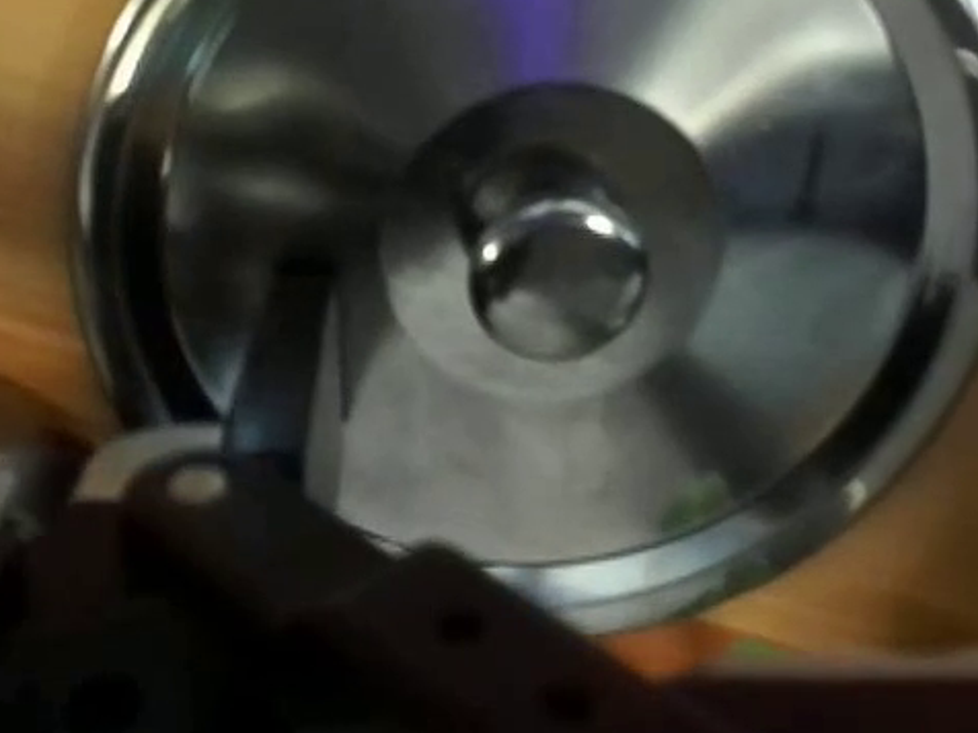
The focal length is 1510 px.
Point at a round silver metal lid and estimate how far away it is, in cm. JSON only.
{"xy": [555, 58], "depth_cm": 15.1}
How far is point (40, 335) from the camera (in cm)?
15.9
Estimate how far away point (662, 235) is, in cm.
15.7
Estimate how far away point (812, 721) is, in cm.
9.0
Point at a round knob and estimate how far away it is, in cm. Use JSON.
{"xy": [555, 247], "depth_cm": 15.3}
